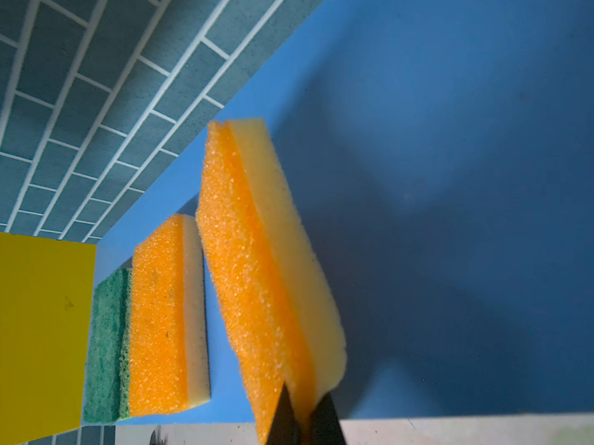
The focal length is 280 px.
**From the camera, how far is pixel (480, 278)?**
9.1 centimeters

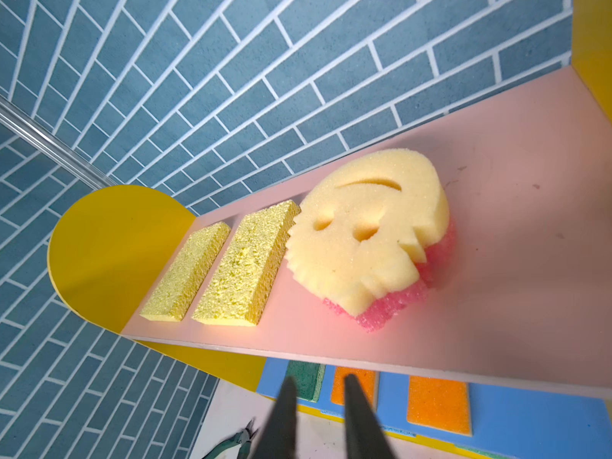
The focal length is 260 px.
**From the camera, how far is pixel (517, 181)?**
14.9 centimeters

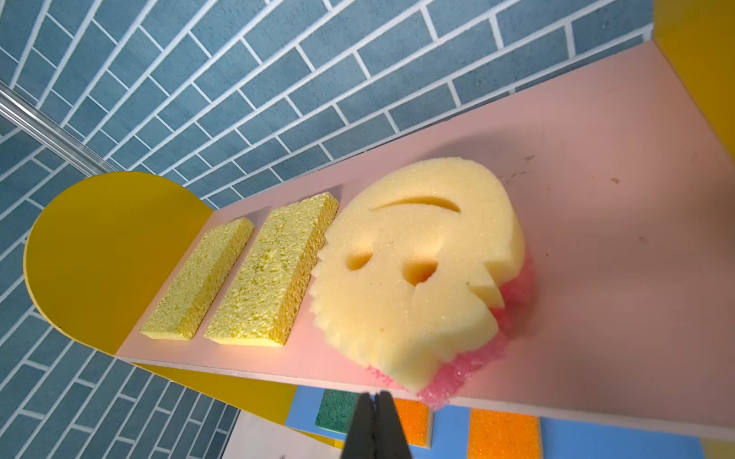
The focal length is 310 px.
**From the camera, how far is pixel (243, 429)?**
73.1 centimeters

